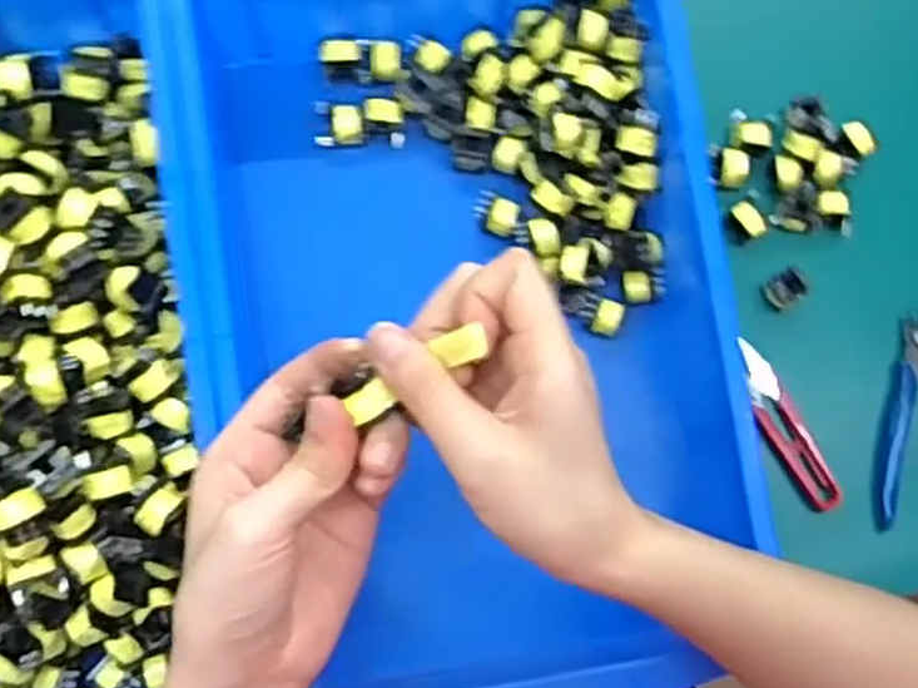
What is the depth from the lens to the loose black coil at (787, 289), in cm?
54.3
